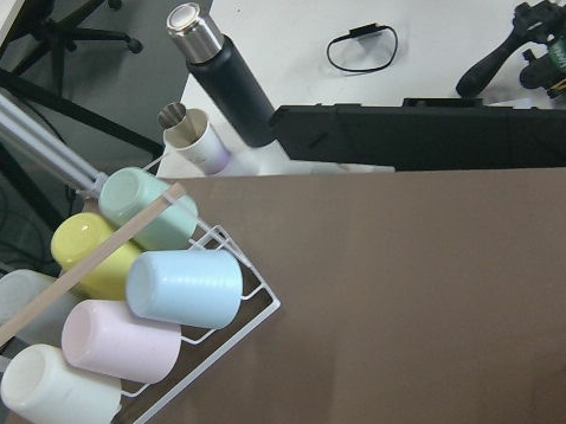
hey which is further back, the spot at (474, 300) or the spot at (227, 216)
(A) the spot at (474, 300)
(B) the spot at (227, 216)
Answer: (B)
depth of the spot at (302, 243)
(A) 971 mm
(B) 628 mm
(C) 407 mm
(D) 1500 mm
Answer: (B)
Give me the direct distance from the spot at (474, 300) to the spot at (535, 252).
(A) 75 mm
(B) 192 mm
(C) 120 mm
(D) 46 mm
Answer: (A)
